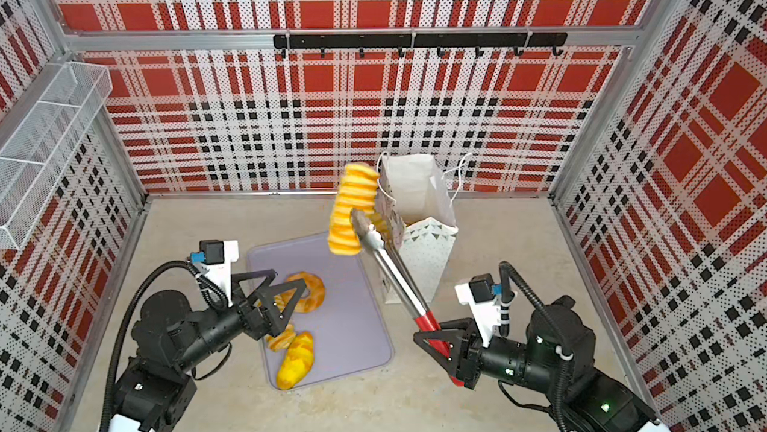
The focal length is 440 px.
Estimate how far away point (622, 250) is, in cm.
101.3
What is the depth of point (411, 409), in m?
0.861
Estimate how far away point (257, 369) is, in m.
0.914
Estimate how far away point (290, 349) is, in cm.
91.7
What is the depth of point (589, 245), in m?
1.139
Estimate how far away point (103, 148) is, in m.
1.093
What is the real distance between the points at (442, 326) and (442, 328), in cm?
0.3
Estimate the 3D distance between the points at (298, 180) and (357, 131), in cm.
24.2
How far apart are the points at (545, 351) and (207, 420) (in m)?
0.631
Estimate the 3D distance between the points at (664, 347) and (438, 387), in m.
0.460
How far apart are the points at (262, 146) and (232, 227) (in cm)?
22.8
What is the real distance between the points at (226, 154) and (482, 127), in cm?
67.3
